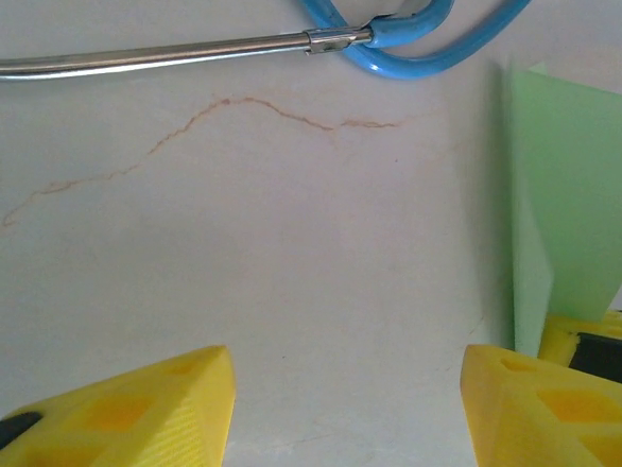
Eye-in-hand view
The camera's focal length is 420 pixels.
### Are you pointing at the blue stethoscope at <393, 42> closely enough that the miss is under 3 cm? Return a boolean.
False

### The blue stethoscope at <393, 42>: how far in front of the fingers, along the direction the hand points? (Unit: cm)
8.4

